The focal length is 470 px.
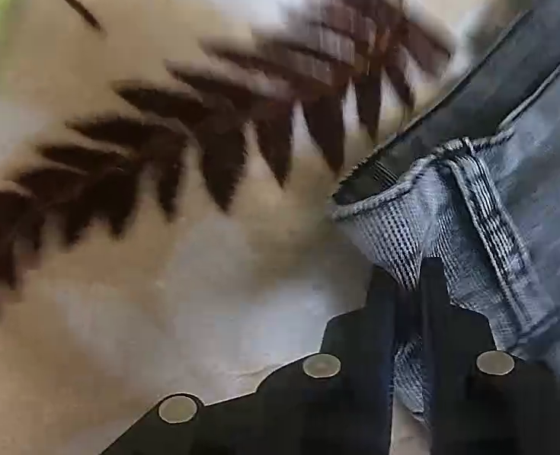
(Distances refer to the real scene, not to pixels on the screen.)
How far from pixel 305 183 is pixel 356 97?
0.148 feet

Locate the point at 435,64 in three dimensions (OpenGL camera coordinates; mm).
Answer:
(73, 77, -205)

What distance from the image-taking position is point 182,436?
0.235ft

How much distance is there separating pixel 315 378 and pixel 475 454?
3.1 centimetres

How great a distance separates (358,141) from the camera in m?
0.191

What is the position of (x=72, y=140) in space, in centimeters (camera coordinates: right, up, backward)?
(-8.3, 3.0, -17.1)

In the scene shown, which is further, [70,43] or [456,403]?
[70,43]

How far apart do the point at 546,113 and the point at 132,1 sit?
185 mm

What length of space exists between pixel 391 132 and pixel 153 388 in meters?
0.141

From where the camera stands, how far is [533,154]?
0.550 feet

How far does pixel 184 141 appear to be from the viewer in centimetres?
17.8

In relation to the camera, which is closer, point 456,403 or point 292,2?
point 456,403

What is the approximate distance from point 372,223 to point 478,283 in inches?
1.97

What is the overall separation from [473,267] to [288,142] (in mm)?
86

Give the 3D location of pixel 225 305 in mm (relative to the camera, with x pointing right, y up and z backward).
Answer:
(-21, -28, -171)

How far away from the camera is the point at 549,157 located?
168 mm

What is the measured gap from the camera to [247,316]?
0.172 meters

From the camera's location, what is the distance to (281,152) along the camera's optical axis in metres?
0.185

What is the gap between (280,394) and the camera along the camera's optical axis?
80 mm

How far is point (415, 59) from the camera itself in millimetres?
204
